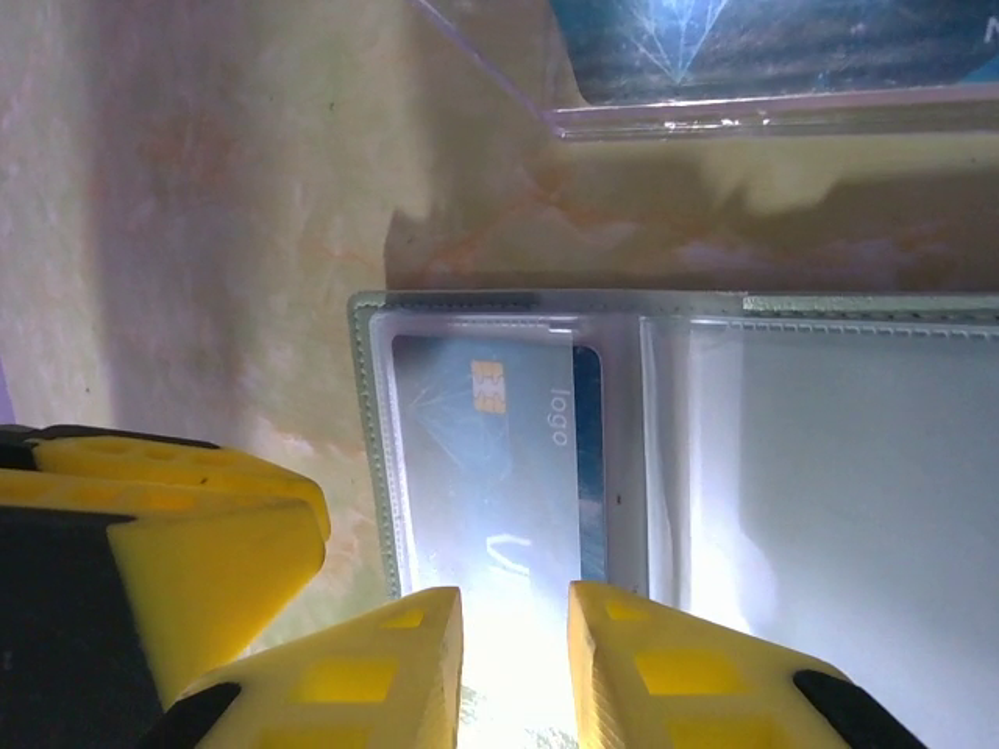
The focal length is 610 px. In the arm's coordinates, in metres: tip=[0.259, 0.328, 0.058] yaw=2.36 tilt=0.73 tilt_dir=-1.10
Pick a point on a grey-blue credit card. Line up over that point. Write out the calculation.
Grey-blue credit card: pixel (492, 454)
Going straight down, the gripper lands at: (627, 530)
Offset right in the picture: about -0.030 m
Offset up in the picture: about 0.011 m
Picture right, in the arm's axes = (cos(yaw), sin(yaw)) = (cos(2.36), sin(2.36)) = (-0.710, 0.704)
Picture up, in the arm's axes = (-sin(yaw), cos(yaw)) = (-0.704, -0.710)
Move = offset right * picture right + offset up * picture up = -0.030 * (-0.710, 0.704) + 0.011 * (-0.704, -0.710) = (0.014, -0.029) m
New position = tip + move = (0.259, 0.328) + (0.014, -0.029) = (0.273, 0.299) m
Distance to move = sqrt(0.014^2 + (-0.029)^2) = 0.032 m
Lined up already (within 0.02 m)? 0.032 >= 0.02, so no
